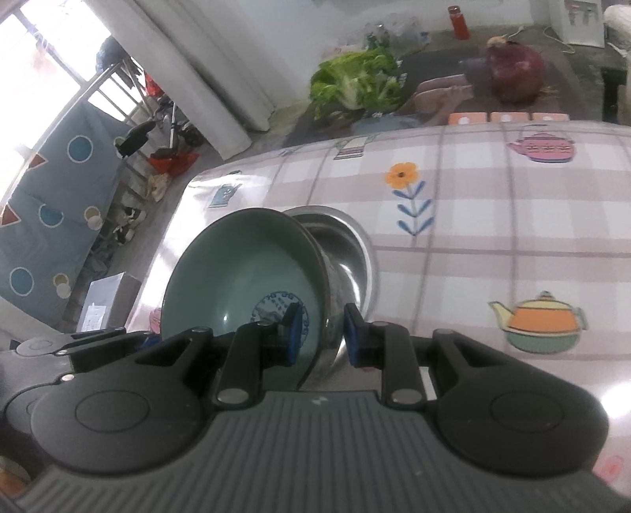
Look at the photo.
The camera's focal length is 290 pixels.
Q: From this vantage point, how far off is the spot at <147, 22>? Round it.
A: 96 cm.
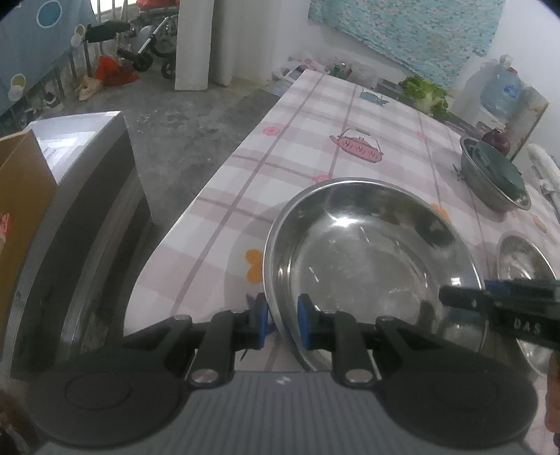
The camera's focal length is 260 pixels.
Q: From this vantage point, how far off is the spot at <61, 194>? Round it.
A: 31 cm.
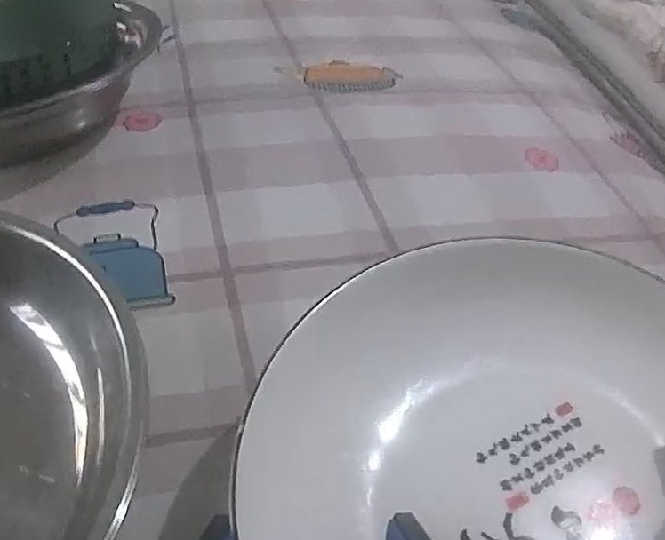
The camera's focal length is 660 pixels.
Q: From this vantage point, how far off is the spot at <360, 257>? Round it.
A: 29 cm.
